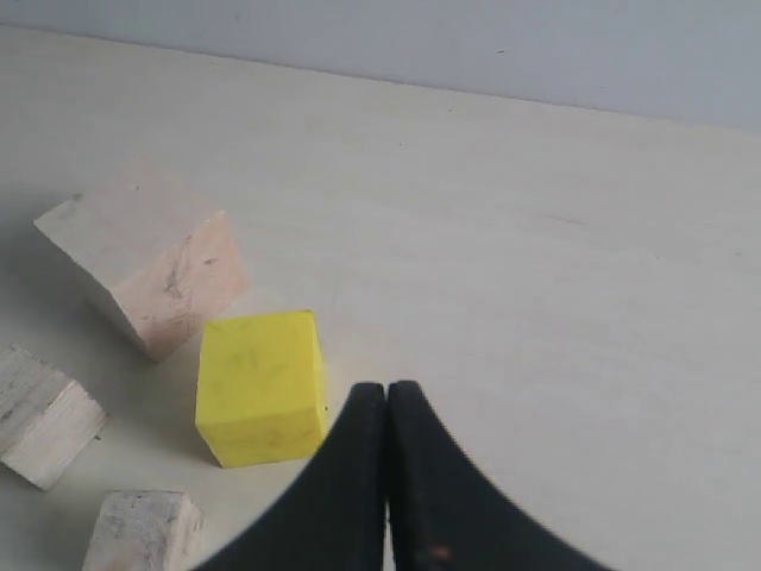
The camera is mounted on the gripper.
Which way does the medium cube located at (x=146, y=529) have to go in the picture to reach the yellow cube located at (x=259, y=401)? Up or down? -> up
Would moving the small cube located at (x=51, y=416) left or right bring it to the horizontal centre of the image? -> right
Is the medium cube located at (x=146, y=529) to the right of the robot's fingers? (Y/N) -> N.
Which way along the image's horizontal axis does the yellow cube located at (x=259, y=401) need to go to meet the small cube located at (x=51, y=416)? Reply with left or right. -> left
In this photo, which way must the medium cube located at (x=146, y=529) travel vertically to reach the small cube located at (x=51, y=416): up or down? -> up
